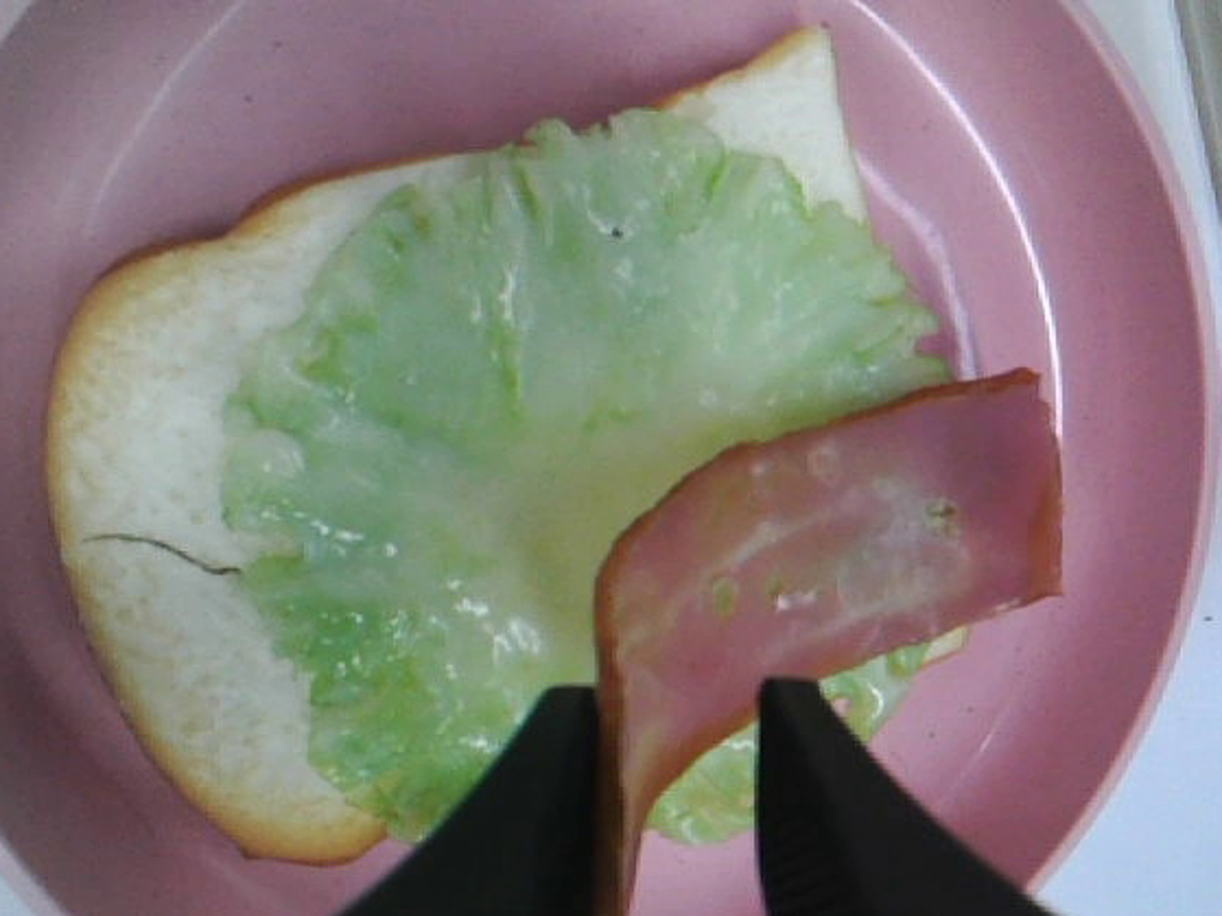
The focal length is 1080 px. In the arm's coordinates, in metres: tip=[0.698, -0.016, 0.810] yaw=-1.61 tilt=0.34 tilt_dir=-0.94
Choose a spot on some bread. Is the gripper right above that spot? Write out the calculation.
Bread: at (165, 329)
Spot straight below the gripper: (579, 629)
Gap right in the image ≈ -0.058 m
Gap up in the image ≈ 0.045 m
Image right, in the arm's axes = (cos(yaw), sin(yaw)) = (cos(-1.61), sin(-1.61)) = (-0.039, -0.999)
Image up, in the arm's axes = (-sin(yaw), cos(yaw)) = (0.999, -0.039)
Move = gap right * image right + gap up * image up = -0.058 * (-0.039, -0.999) + 0.045 * (0.999, -0.039) = (0.047, 0.056) m
New position = tip + move = (0.698, -0.016) + (0.047, 0.056) = (0.745, 0.040) m
Distance to move = sqrt(0.047^2 + 0.056^2) = 0.073 m
Lined up (within 0.02 m)? 0.073 >= 0.02, so no
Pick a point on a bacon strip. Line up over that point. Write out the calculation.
Bacon strip: at (820, 547)
Spot straight below the gripper: (579, 629)
Gap right in the image ≈ 0.028 m
Gap up in the image ≈ 0.017 m
Image right, in the arm's axes = (cos(yaw), sin(yaw)) = (cos(-1.61), sin(-1.61)) = (-0.039, -0.999)
Image up, in the arm's axes = (-sin(yaw), cos(yaw)) = (0.999, -0.039)
Move = gap right * image right + gap up * image up = 0.028 * (-0.039, -0.999) + 0.017 * (0.999, -0.039) = (0.016, -0.029) m
New position = tip + move = (0.698, -0.016) + (0.016, -0.029) = (0.714, -0.045) m
Distance to move = sqrt(0.016^2 + (-0.029)^2) = 0.033 m
Lined up already (within 0.02 m)? 0.033 >= 0.02, so no
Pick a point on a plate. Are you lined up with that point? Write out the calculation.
Plate: at (136, 130)
Spot straight below the gripper: (579, 629)
Gap right in the image ≈ -0.062 m
Gap up in the image ≈ 0.074 m
Image right, in the arm's axes = (cos(yaw), sin(yaw)) = (cos(-1.61), sin(-1.61)) = (-0.039, -0.999)
Image up, in the arm's axes = (-sin(yaw), cos(yaw)) = (0.999, -0.039)
Move = gap right * image right + gap up * image up = -0.062 * (-0.039, -0.999) + 0.074 * (0.999, -0.039) = (0.076, 0.059) m
New position = tip + move = (0.698, -0.016) + (0.076, 0.059) = (0.774, 0.043) m
Distance to move = sqrt(0.076^2 + 0.059^2) = 0.096 m
Lined up (within 0.02 m)? 0.096 >= 0.02, so no
